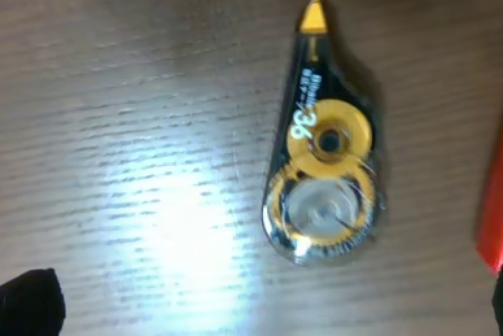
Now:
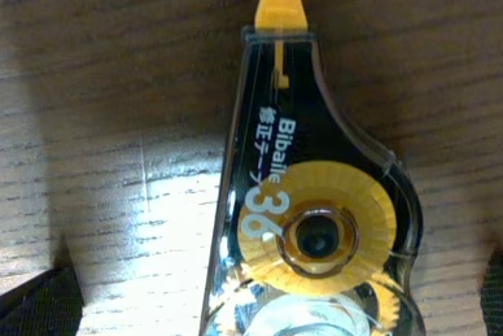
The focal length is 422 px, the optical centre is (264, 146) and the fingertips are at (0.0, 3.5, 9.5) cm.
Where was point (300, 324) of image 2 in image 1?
[318, 197]
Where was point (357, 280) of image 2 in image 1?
[349, 168]
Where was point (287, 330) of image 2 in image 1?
[311, 200]
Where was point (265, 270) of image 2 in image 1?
[301, 161]
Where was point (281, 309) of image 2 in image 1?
[309, 187]
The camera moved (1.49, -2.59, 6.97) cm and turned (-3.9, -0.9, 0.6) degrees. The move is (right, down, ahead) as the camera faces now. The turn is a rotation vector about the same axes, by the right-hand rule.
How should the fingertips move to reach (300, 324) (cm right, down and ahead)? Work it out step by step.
Match in image 1: (318, 197)
Lens distortion: small
Corrected for the turn = (318, 197) rotated by (3.9, 0.9, -0.6) degrees = (325, 168)
Parallax in y = 168 - 324 = -156 px
Pixels from centre = 168 - 146 = 22 px
Depth = (focal length * move down - pixels from centre * move ahead) / parallax = (422 * (-2.59) - 22 * 6.97) / (-156) = (-1092.98 - 153.34) / (-156) = -1246.32 / (-156) = 8.0 cm
Right of the camera = (x - centre x) * depth / focal length = (300 - 264) * 8.0 / 422 = 0.7 cm
Down from the camera = (y - centre y) * depth / focal length = (324 - 146) * 8.0 / 422 = 3.4 cm
Offset = (right, down, depth) - fingertips = (0.7, 3.4, 8.0) - (0.0, 3.5, 9.5) = (0.7, -0.1, -1.5) cm
Between the fingers? yes
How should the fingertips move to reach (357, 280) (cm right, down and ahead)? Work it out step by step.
Match in image 1: (349, 168)
Lens distortion: small
Corrected for the turn = (349, 168) rotated by (3.9, 0.9, -0.6) degrees = (356, 138)
Parallax in y = 138 - 280 = -142 px
Pixels from centre = 138 - 146 = -8 px
Depth = (focal length * move down - pixels from centre * move ahead) / parallax = (422 * (-2.59) - (-8) * 6.97) / (-142) = (-1092.98 - (-55.76)) / (-142) = -1037.22 / (-142) = 7.3 cm
Right of the camera = (x - centre x) * depth / focal length = (357 - 264) * 7.3 / 422 = 1.6 cm
Down from the camera = (y - centre y) * depth / focal length = (280 - 146) * 7.3 / 422 = 2.3 cm
Offset = (right, down, depth) - fingertips = (1.6, 2.3, 7.3) - (0.0, 3.5, 9.5) = (1.6, -1.2, -2.2) cm
Between the fingers? no
